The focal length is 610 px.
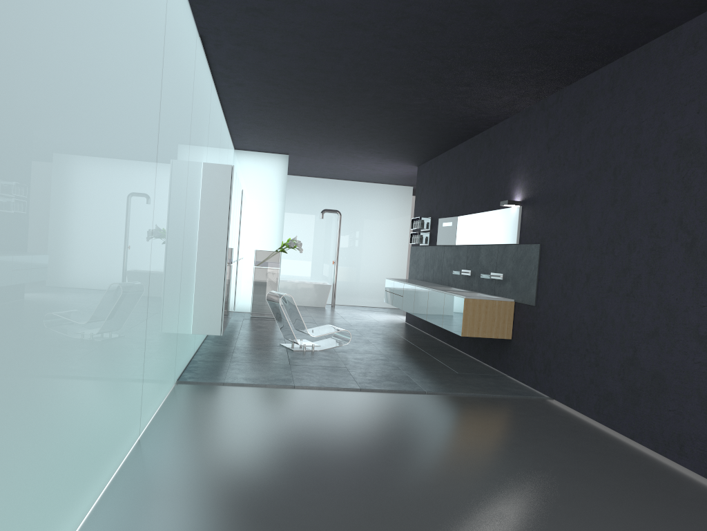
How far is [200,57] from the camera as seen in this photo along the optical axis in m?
6.89

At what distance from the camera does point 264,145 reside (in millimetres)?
13432

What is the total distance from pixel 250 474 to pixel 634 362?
3752mm

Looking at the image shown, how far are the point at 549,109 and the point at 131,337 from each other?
6.08 meters

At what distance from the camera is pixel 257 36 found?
6553mm

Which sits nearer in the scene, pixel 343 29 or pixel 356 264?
pixel 343 29

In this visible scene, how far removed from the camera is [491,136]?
32.6ft

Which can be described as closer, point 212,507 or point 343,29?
point 212,507

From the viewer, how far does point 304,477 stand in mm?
4220

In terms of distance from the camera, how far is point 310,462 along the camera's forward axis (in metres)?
4.53

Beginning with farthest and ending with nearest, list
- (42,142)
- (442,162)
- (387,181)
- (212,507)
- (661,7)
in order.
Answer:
1. (387,181)
2. (442,162)
3. (661,7)
4. (212,507)
5. (42,142)

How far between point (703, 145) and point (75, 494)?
5211 millimetres

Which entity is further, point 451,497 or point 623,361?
point 623,361

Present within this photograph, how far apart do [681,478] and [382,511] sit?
8.58 feet

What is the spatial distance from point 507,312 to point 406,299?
137 inches

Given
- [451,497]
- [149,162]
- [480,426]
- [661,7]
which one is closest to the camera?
[451,497]

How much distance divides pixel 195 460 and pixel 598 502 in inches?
111

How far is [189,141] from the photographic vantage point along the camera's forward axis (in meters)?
6.47

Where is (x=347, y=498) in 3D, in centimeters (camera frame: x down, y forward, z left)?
(140, 392, 4)

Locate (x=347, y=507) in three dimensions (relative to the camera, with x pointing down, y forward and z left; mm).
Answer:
(1407, 3766, 36)

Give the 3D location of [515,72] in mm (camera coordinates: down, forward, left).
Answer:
(-2393, 7099, -1878)

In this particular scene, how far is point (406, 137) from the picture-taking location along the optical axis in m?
11.4

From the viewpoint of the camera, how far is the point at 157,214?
193 inches
